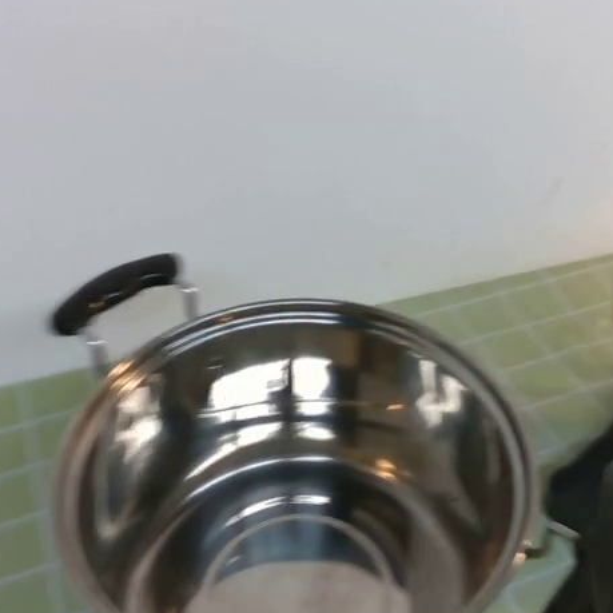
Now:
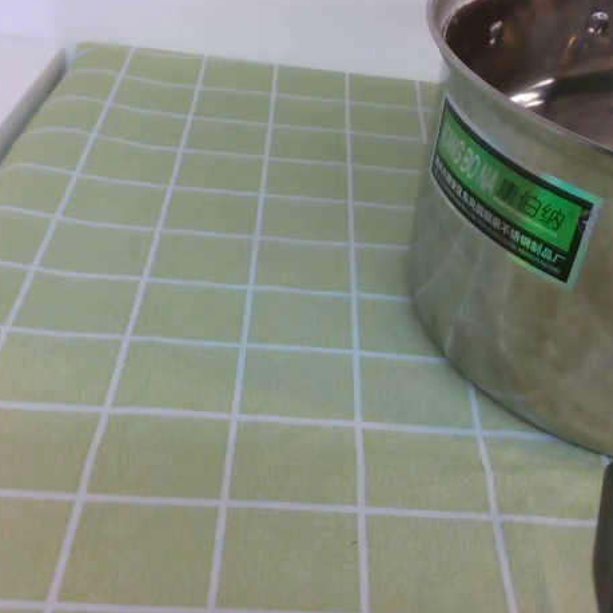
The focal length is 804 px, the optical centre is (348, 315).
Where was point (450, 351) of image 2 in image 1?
out of view
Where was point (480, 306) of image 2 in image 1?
out of view
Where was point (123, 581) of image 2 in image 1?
out of view
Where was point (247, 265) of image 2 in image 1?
out of view
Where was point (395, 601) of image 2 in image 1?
out of view
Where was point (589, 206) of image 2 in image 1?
out of view
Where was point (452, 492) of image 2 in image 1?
out of view
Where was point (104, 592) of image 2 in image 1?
out of view
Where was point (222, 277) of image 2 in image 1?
out of view
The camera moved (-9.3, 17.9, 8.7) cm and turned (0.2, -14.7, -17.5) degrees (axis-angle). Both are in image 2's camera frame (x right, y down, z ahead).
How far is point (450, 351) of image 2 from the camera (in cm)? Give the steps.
Same point in image 1: out of view, so can't triangulate
Depth by eye ≈ 35.6 cm
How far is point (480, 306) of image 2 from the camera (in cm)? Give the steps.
Same point in image 1: out of view, so can't triangulate
Depth by eye ≈ 32.6 cm
